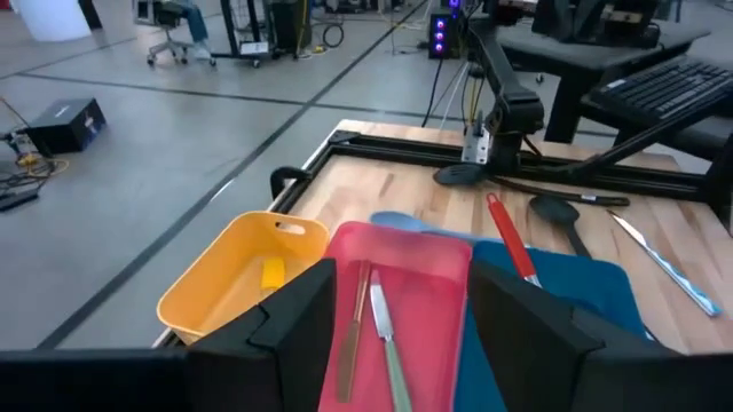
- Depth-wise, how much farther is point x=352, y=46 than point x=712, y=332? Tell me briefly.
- 166.1 inches more distance.
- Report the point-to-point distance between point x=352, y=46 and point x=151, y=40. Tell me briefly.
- Roughly 109.8 inches in a straight line.
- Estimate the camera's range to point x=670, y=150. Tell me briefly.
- Around 31.5 inches.
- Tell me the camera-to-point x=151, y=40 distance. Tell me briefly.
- It's 197.5 inches away.
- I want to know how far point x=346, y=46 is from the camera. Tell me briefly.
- Roughly 184.3 inches from the viewpoint.
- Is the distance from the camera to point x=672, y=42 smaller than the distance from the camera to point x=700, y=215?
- no
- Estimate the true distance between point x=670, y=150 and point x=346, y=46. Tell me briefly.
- Estimated: 174.8 inches.
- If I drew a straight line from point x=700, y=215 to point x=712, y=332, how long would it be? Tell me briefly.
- Around 10.7 inches, point to point.
